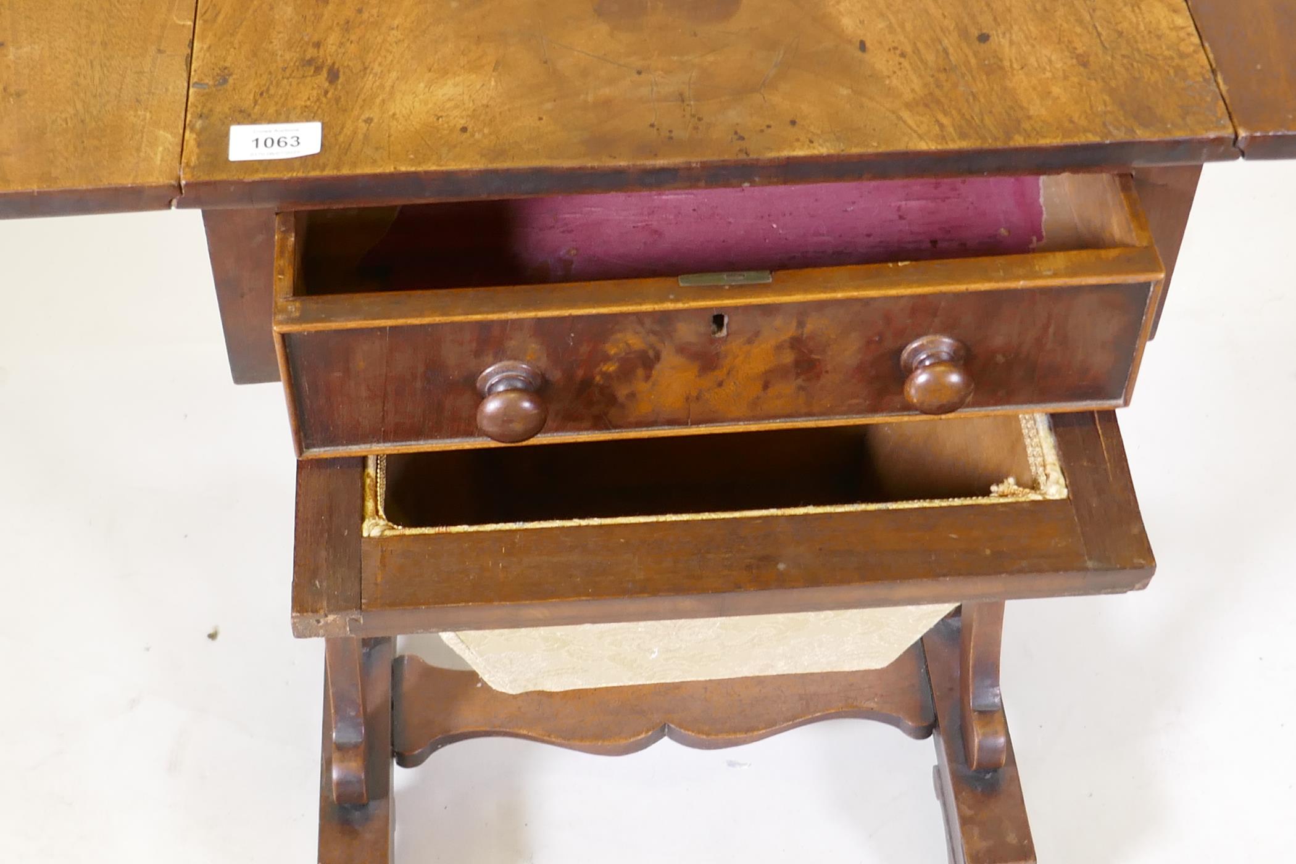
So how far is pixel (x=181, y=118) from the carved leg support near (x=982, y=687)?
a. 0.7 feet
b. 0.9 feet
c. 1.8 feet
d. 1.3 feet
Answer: c. 1.8 feet
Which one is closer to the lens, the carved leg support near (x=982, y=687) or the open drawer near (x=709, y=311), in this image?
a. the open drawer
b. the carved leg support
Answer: a. the open drawer
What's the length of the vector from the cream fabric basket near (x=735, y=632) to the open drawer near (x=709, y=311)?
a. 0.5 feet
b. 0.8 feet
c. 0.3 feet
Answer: b. 0.8 feet
